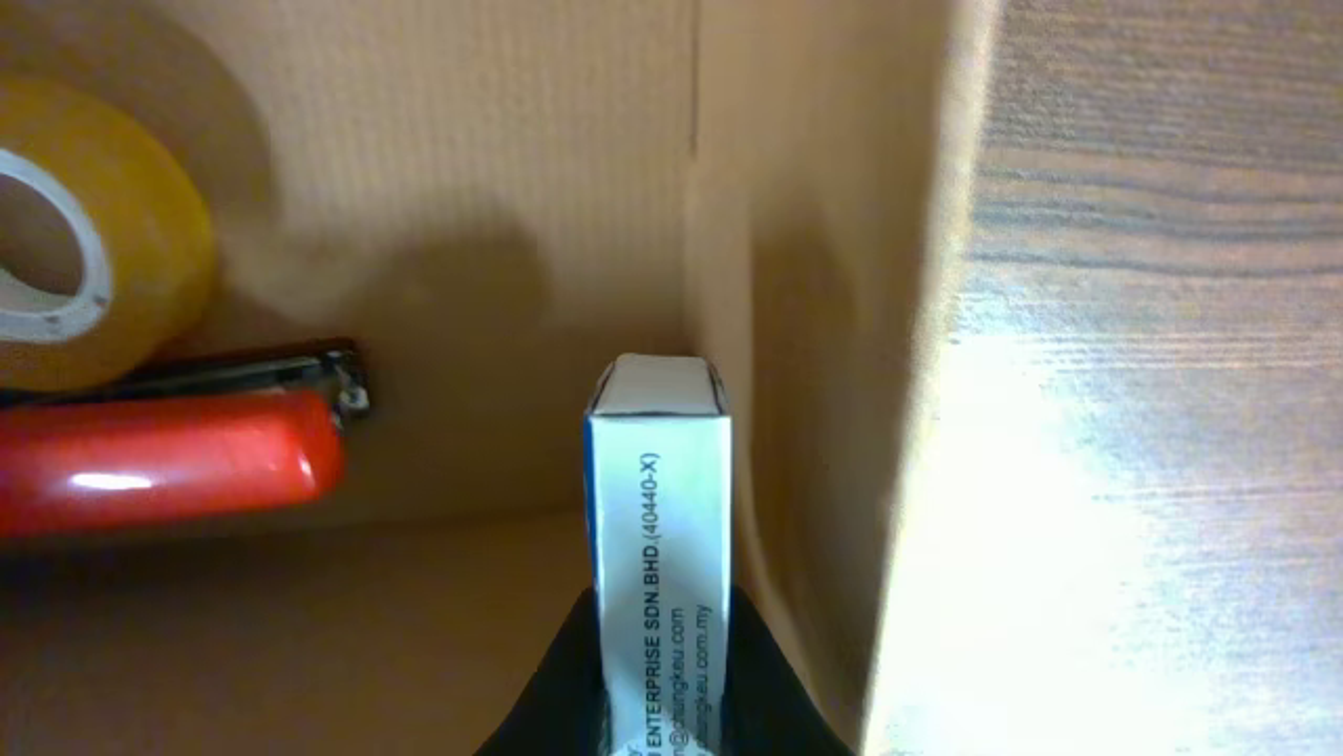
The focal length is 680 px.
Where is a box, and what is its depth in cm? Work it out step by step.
Location: (659, 423)
Edges: (594, 554), (729, 554)
Size in pixels = 729 - 594 = 135 px
True size: about 1.3 cm
Depth = focal length * true size / size in pixels = 680 * 1.3 / 135 = 6.5 cm
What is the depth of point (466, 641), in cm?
13.2
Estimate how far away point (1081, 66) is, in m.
0.16
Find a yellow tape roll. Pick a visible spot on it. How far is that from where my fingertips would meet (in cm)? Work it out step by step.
Where the fingertips would meet: at (665, 621), depth: about 9.5 cm
Yellow tape roll: at (80, 154), depth: about 12.0 cm
Ahead = object depth - fingertip depth = 12.0 - 9.5 = 2.5 cm
Right of the fingertips: about -10.4 cm
Down from the fingertips: about -7.4 cm
Total distance = sqrt(ahead^2 + right^2 + down^2) = sqrt(2.5^2 + (-10.4)^2 + (-7.4)^2) = 13.0 cm
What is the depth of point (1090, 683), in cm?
24.4
